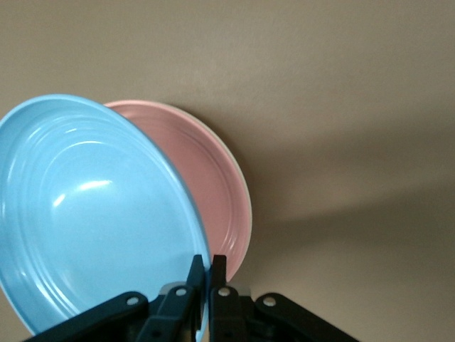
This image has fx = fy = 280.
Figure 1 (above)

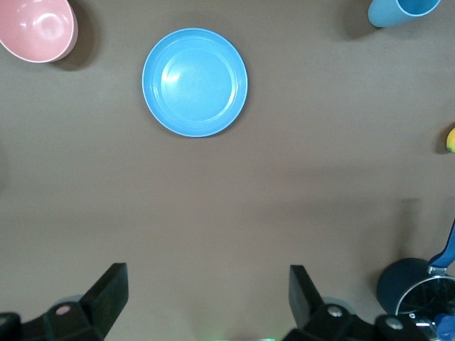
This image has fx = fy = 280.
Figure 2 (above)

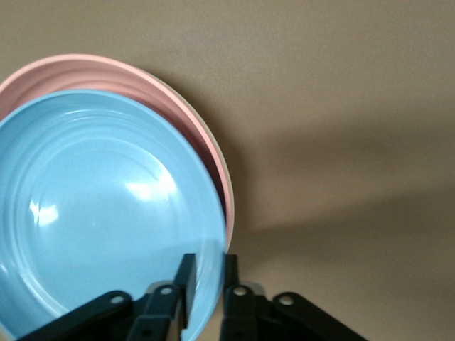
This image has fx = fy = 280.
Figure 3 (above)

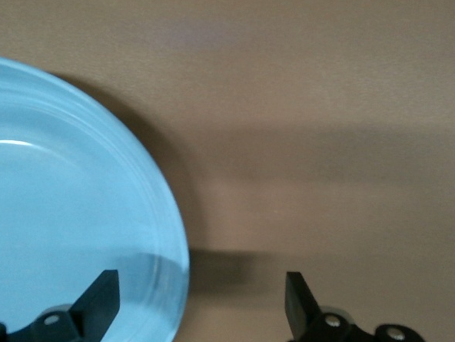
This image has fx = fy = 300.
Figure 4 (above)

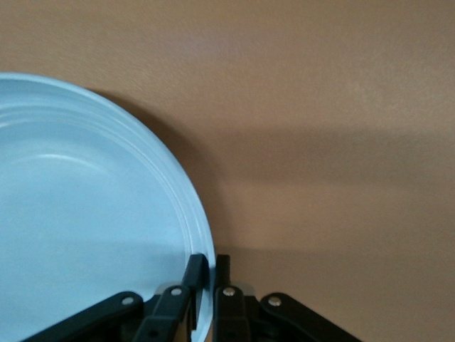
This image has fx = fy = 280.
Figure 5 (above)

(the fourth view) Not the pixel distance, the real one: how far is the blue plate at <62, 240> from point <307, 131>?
14.3 centimetres.
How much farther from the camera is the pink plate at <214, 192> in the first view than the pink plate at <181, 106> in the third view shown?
9.0 centimetres.
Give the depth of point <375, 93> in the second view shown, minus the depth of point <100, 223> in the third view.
38.1 centimetres.
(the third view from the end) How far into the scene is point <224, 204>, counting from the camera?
15.9 centimetres.
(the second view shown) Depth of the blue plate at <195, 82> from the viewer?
53.4 centimetres.
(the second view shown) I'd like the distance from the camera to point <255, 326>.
66.3 centimetres.
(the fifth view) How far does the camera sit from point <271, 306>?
10.7 centimetres.
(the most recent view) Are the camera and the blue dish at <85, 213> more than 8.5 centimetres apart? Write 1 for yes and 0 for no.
1
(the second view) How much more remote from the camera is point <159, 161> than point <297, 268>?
43.1 centimetres.
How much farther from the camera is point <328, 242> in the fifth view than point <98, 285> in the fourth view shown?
3.2 centimetres.
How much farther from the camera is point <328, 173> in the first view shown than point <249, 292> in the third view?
11.5 centimetres.
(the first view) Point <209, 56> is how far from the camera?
23.8 centimetres.
